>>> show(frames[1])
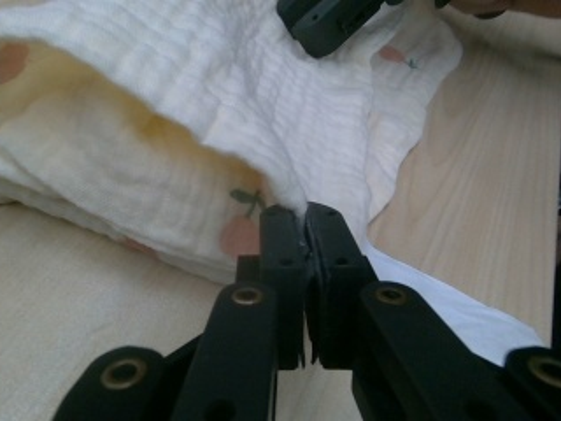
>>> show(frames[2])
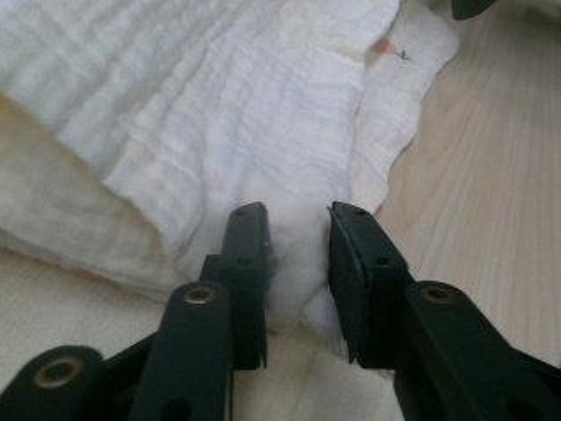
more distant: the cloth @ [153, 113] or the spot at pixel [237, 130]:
the spot at pixel [237, 130]
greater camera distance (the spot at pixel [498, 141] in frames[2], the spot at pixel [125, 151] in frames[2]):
the spot at pixel [498, 141] in frames[2]
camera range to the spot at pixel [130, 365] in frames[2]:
62 mm
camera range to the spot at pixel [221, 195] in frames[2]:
109 mm
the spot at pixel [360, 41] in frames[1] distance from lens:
209 mm
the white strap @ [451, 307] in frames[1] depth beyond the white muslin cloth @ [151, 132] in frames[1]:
45 mm
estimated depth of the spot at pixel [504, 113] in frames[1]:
236 mm
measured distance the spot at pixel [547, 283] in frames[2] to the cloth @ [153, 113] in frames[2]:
168 mm
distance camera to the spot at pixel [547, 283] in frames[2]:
163 mm
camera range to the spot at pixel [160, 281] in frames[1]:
121 mm
